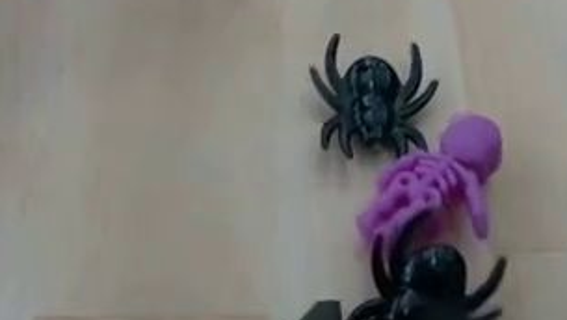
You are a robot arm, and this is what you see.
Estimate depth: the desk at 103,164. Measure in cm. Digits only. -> 12.6
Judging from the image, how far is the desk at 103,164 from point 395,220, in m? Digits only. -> 0.060
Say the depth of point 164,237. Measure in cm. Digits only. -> 11.7
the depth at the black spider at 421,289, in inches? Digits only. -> 4.1
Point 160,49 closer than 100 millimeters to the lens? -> no
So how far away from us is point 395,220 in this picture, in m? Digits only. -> 0.108
